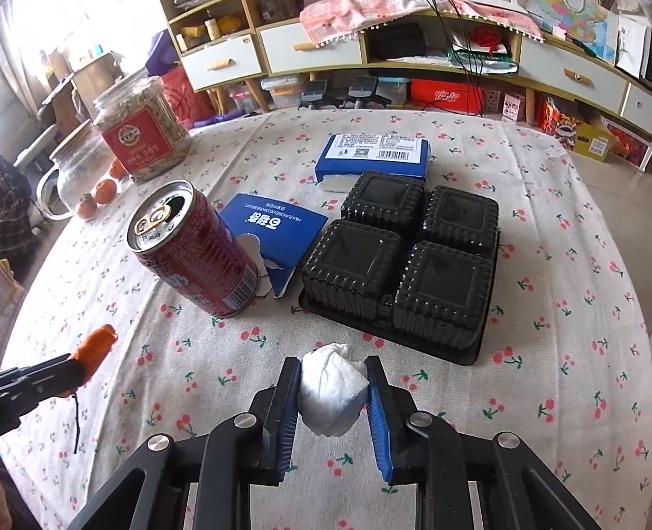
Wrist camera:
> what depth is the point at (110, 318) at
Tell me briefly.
In camera coordinates, the point at (110, 318) has a depth of 207 mm.
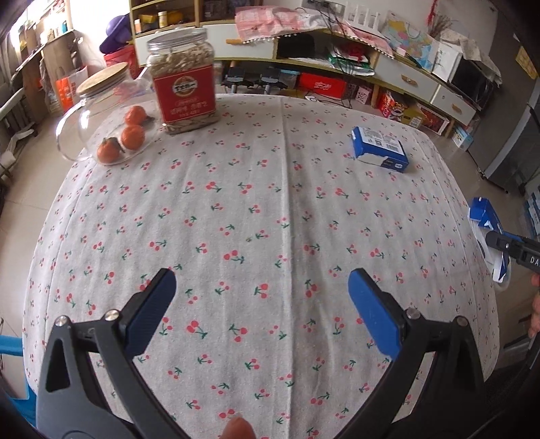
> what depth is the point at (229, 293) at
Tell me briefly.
In camera coordinates, the point at (229, 293) has a depth of 171 mm.
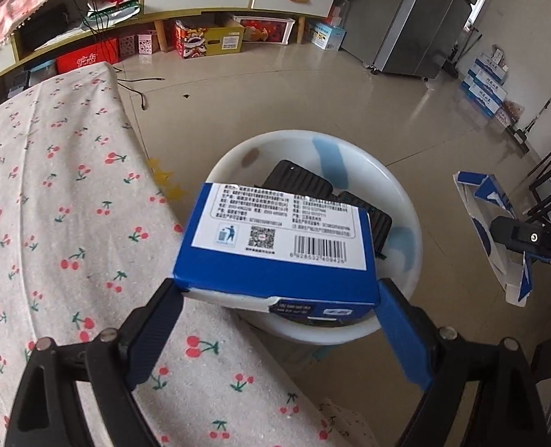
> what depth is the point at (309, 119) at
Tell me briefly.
In camera coordinates, the point at (309, 119) has a depth of 776 mm.
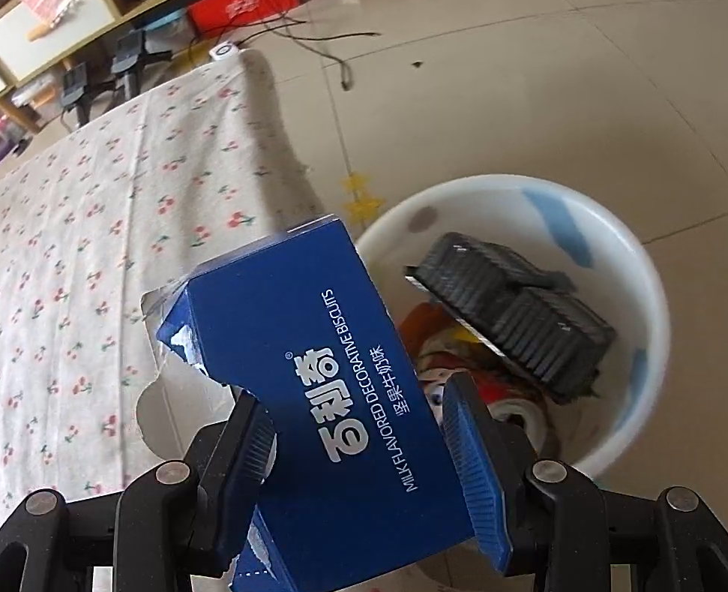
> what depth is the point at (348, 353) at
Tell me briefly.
In camera coordinates, the point at (348, 353) has a depth of 112 mm.
